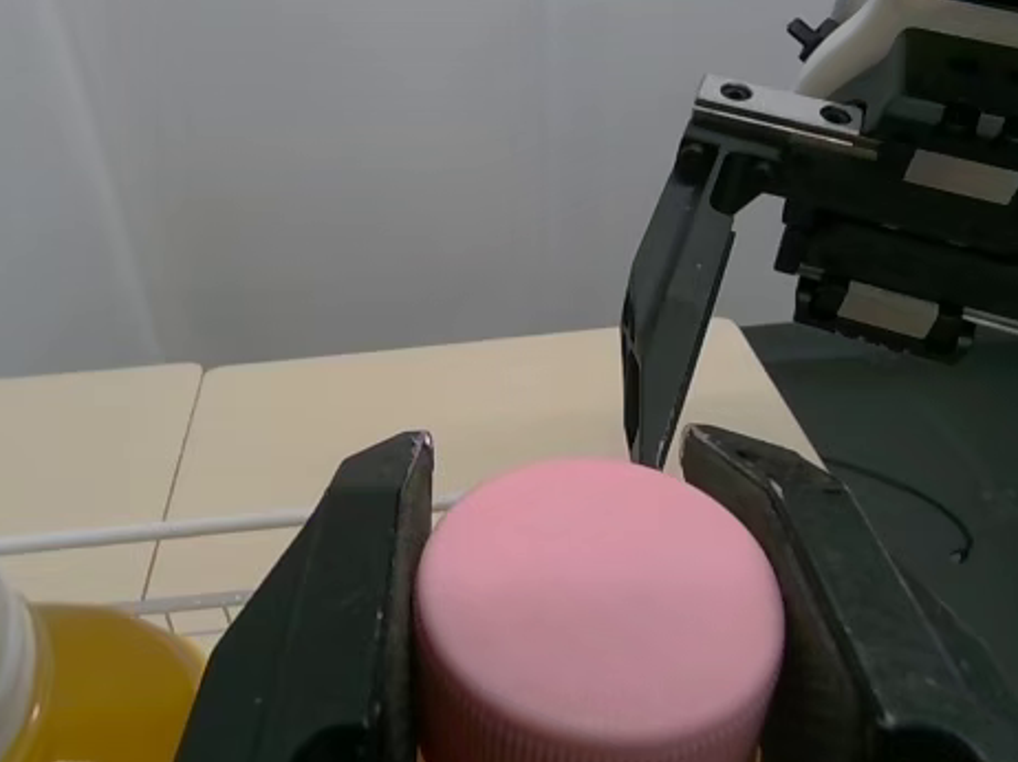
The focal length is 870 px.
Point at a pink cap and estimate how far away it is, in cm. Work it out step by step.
Location: (598, 604)
Endpoints: (421, 665), (778, 665)
Apparent span = 778 − 421 = 357 px
Real span ≈ 2.8 cm
Depth = focal length × real span / apparent span = 870 × 2.8 / 357 = 6.8 cm
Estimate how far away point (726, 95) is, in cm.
15.6
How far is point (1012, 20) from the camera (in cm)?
14.3
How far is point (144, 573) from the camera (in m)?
0.457
